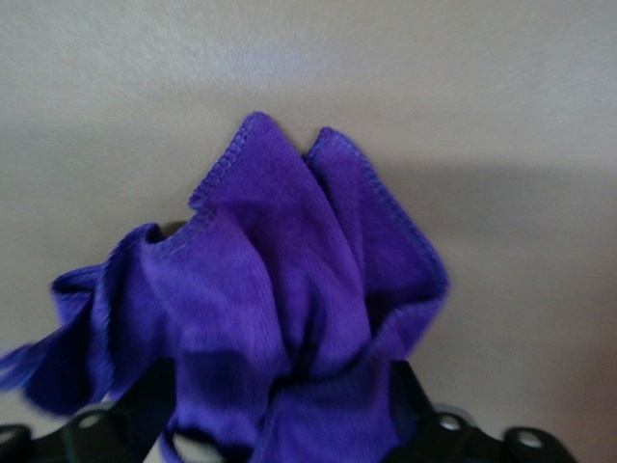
TCP lateral offset to the cloth located at (299, 282)	Right: 0.6 cm
EE-frame vertical error the cloth located at (299, 282)	Up: 4.3 cm
